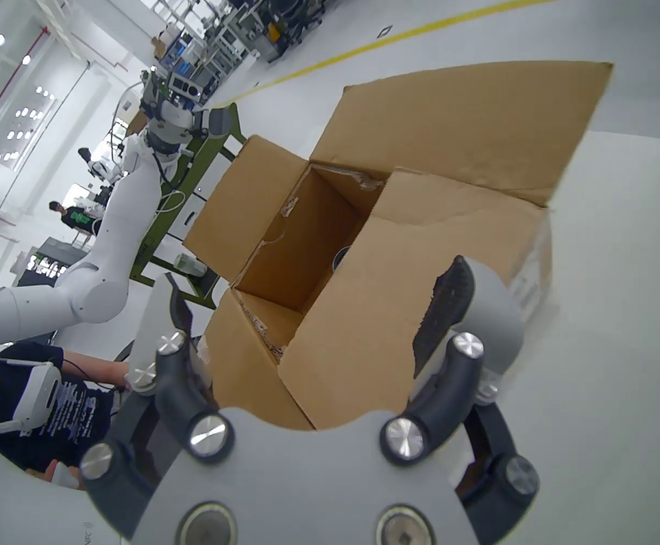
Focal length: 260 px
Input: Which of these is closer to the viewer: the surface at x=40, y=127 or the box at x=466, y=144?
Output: The box at x=466, y=144.
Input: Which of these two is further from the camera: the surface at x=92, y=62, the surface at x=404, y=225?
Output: I'd go with the surface at x=92, y=62.
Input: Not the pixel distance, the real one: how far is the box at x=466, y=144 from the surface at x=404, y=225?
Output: My estimate is 8.7 cm.
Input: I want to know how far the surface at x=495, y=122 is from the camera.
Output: I'd estimate 20.1 cm.
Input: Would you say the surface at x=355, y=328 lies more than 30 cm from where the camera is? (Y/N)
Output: N
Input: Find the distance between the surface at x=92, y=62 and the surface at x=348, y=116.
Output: ~720.8 cm
